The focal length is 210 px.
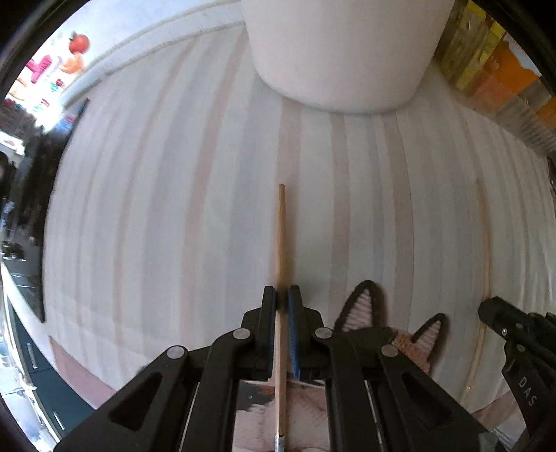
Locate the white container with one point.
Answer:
[340,52]

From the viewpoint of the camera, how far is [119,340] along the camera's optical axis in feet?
0.514

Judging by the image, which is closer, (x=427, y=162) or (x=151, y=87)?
(x=427, y=162)

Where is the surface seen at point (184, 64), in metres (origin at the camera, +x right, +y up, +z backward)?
(-0.131, 0.233, -0.203)

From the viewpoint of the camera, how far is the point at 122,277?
16.6cm

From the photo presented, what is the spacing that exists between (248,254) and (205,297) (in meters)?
0.049

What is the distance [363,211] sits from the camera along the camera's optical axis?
0.155 metres

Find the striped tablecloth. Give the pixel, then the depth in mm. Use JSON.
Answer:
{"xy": [156, 209], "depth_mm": 171}

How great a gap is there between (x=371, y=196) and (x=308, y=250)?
6.6 centimetres

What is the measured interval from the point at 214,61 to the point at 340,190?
8.92 inches

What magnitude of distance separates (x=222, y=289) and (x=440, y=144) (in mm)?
240

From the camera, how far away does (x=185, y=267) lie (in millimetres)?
161

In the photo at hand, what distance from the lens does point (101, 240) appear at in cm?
17.5

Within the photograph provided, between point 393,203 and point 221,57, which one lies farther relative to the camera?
point 221,57

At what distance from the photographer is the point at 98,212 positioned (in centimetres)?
18.1

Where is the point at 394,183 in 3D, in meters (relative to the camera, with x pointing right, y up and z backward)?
(0.095, 0.042, -0.155)

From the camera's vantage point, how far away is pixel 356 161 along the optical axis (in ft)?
0.527

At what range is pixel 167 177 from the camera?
0.175 meters
